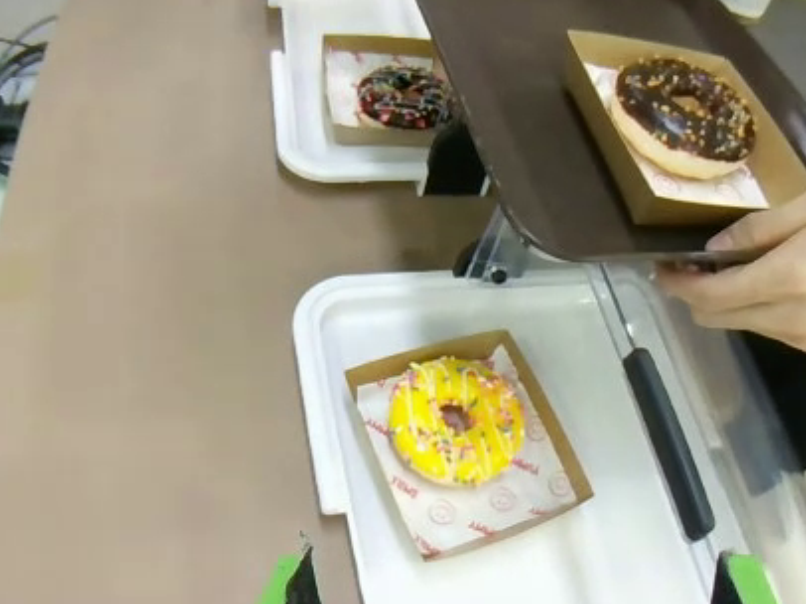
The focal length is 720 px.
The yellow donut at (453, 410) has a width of 0.093 m.
